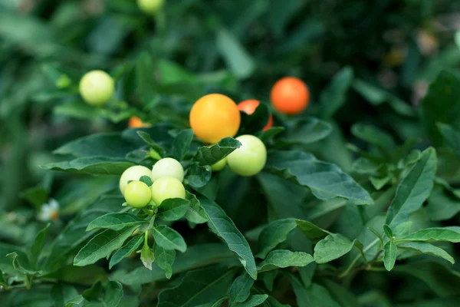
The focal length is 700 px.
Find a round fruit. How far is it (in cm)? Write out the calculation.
Position in the image: (215, 118)
Edge pixels: (190, 125), (238, 110)
Size in the image = √((238 − 190)² + (125 − 110)²) = 50 px
Actual size ≈ 1.6 cm
Depth = focal length × actual size / size in the image = 700 × 1.6 / 50 = 22.4 cm
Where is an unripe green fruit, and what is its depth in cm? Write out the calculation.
Position in the image: (248, 156)
Edge pixels: (238, 173), (257, 138)
Size in the image = √((257 − 238)² + (173 − 138)²) = 40 px
Actual size ≈ 1.3 cm
Depth = focal length × actual size / size in the image = 700 × 1.3 / 40 = 22.8 cm
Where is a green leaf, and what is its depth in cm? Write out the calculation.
Position in the image: (180, 263)
Edge pixels: (116, 278), (228, 249)
Size in the image = √((228 − 116)² + (278 − 249)²) = 116 px
Actual size ≈ 3.8 cm
Depth = focal length × actual size / size in the image = 700 × 3.8 / 116 = 22.9 cm
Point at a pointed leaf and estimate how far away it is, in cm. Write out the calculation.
Position in the image: (317, 176)
Edge pixels: (268, 156), (372, 201)
Size in the image = √((372 − 268)² + (201 − 156)²) = 113 px
Actual size ≈ 3.7 cm
Depth = focal length × actual size / size in the image = 700 × 3.7 / 113 = 22.9 cm
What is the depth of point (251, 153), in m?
0.22
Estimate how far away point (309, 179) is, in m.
0.23
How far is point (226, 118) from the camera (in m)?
0.22
